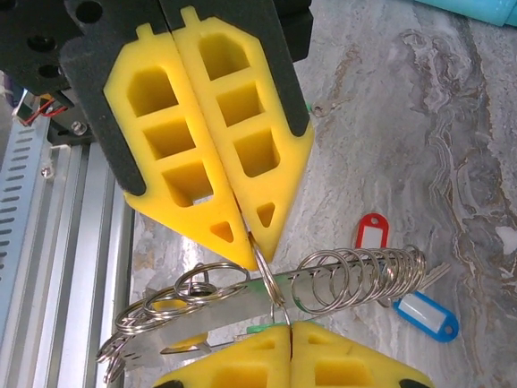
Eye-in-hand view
sideways alignment to the red-tagged key at (371, 229): right 0.064 metres
end effector to the red-tagged key at (371, 229) axial: 0.168 metres
